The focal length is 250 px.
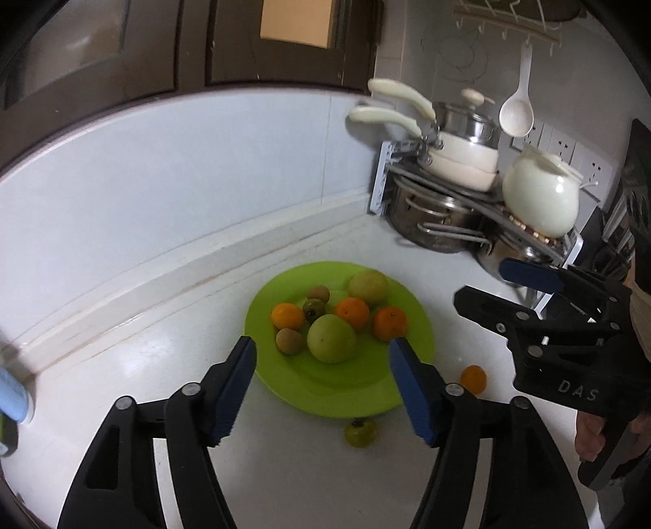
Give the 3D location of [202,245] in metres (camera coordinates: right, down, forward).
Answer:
(-0.167, -0.042, 0.319)

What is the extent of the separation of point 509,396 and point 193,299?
44.4 cm

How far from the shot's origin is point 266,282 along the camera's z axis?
35.2cm

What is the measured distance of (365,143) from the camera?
431 mm

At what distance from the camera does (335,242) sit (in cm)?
44.3

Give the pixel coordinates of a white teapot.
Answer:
(541, 200)

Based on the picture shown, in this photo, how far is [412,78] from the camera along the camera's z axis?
14.94 inches

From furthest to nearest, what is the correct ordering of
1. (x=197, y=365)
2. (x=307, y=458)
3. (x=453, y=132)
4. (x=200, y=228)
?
(x=453, y=132) > (x=200, y=228) > (x=197, y=365) > (x=307, y=458)

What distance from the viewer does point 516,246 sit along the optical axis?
1.139 feet

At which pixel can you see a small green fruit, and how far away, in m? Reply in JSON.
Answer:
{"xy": [360, 432], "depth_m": 0.185}

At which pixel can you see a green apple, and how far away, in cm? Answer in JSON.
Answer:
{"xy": [332, 338], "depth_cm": 23.6}

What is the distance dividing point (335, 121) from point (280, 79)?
0.118m

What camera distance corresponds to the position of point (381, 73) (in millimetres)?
398

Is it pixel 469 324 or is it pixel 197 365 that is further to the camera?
pixel 469 324

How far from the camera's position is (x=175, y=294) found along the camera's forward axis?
310 millimetres

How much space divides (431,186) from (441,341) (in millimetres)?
264

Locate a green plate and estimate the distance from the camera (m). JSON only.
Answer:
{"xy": [366, 391], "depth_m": 0.228}

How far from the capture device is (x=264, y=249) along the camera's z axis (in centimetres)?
39.0

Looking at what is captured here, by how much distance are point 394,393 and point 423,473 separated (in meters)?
0.094

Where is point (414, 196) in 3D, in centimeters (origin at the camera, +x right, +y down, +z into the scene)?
(16.6, -14.2, 41.4)

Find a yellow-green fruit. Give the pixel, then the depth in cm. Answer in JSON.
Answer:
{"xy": [368, 285], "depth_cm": 29.5}

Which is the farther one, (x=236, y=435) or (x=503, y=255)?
(x=503, y=255)
